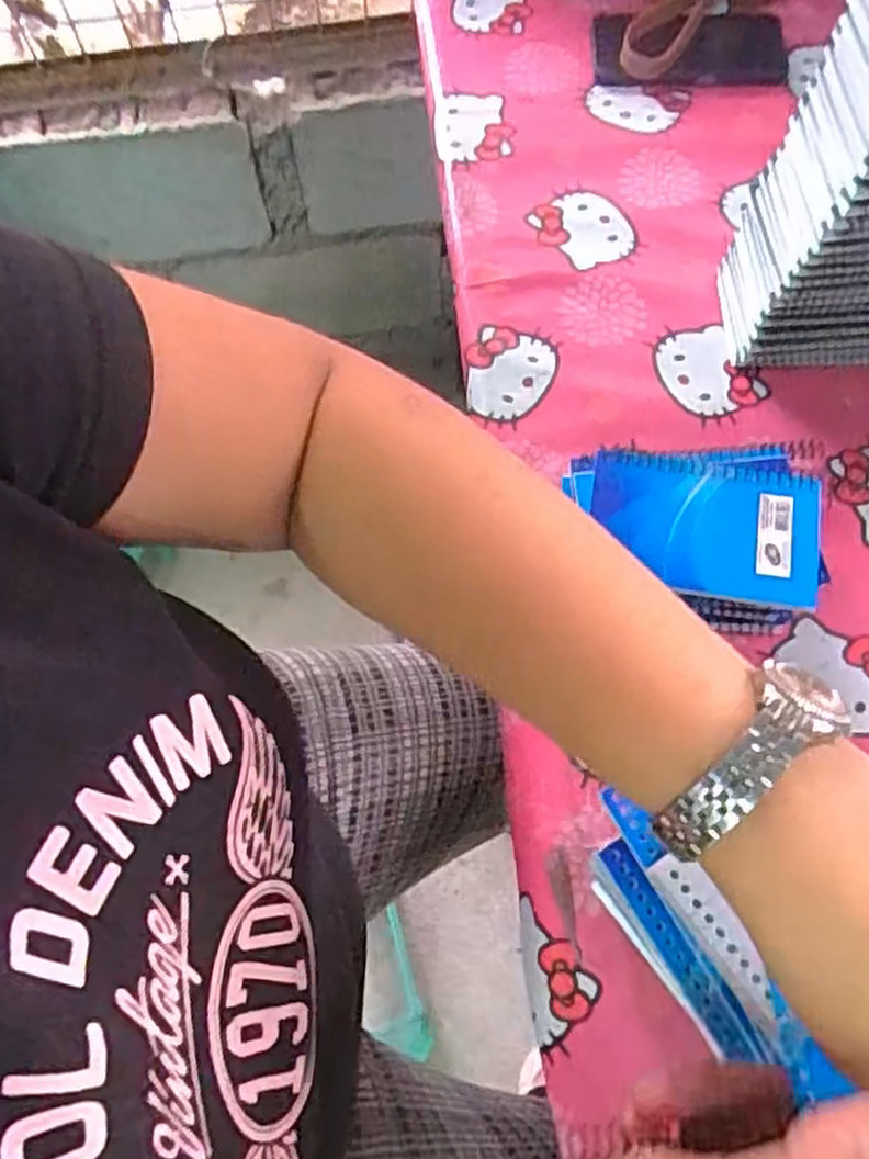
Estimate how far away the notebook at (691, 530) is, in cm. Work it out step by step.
Endpoints: (590, 508), (819, 546)
Real size ≈ 13.7 cm
Apparent size = sqrt((819 - 590)^2 + (546 - 508)^2) = 232 px
Focal length ≈ 830 px
Depth = focal length * real size / apparent size = 830 * 13.7 / 232 = 49.0 cm
